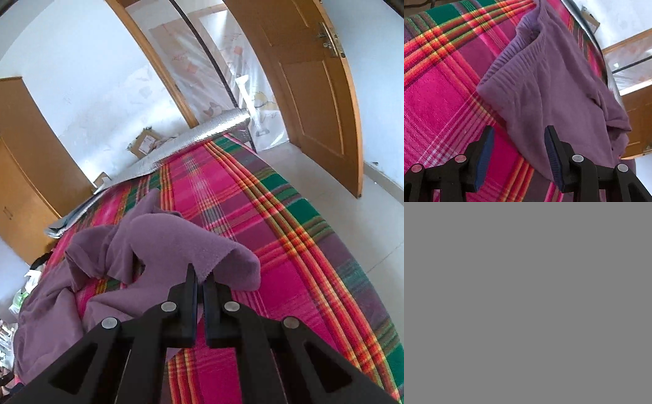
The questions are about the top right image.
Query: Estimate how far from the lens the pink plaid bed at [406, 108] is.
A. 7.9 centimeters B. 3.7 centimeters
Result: A
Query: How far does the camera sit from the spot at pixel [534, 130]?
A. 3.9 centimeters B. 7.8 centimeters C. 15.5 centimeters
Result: C
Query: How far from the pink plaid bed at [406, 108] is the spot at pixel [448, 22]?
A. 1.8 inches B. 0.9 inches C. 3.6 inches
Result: C
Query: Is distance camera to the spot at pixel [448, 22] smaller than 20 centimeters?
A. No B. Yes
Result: B
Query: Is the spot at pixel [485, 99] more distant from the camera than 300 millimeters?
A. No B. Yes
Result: A
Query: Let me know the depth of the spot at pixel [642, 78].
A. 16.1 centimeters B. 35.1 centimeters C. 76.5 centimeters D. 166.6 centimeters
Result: D
